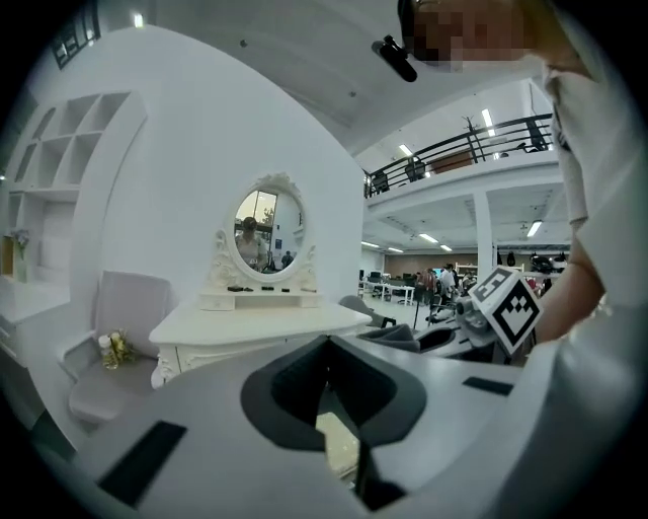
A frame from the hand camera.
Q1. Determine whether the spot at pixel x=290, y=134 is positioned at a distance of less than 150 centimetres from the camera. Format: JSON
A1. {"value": true}

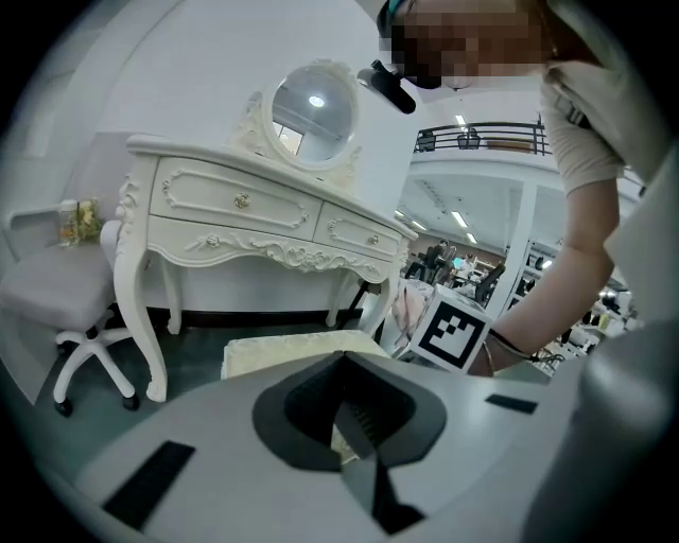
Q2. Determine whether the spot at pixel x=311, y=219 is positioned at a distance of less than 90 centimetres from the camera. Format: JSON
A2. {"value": true}

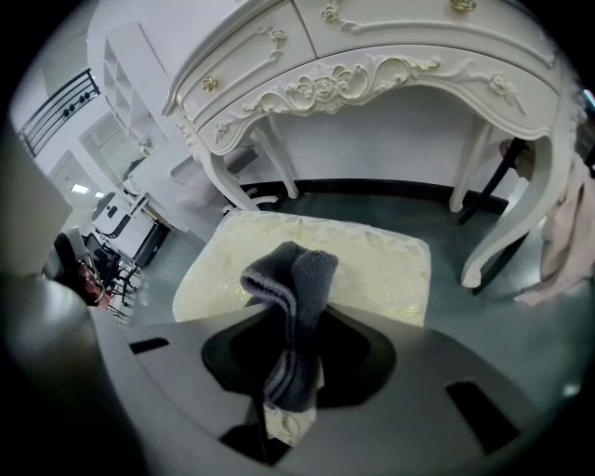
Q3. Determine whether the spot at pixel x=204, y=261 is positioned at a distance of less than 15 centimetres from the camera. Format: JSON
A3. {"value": false}

